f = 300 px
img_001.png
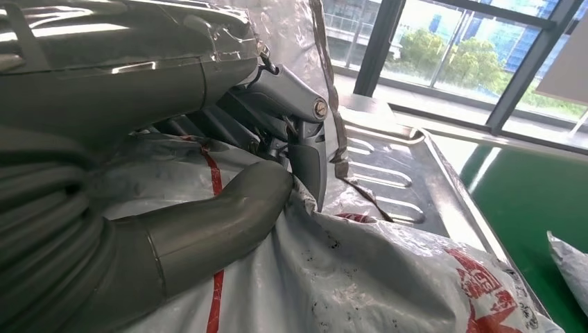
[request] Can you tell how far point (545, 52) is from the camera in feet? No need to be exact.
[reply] approximately 7 ft
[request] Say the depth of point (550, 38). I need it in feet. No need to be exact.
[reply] approximately 7 ft
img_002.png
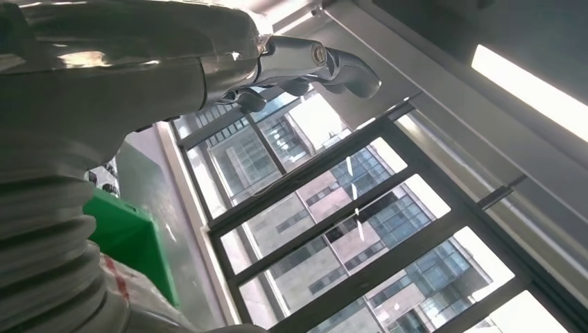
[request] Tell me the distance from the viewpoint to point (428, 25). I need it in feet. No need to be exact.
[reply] approximately 10 ft
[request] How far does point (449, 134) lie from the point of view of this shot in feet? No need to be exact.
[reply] approximately 9 ft
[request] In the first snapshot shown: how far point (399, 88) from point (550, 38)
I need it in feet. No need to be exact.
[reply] approximately 4 ft
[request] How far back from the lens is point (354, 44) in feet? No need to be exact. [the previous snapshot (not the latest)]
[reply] approximately 8 ft
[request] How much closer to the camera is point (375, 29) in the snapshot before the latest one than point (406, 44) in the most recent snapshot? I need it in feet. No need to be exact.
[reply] 2 ft
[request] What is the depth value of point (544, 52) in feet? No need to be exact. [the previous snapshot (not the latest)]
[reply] approximately 7 ft
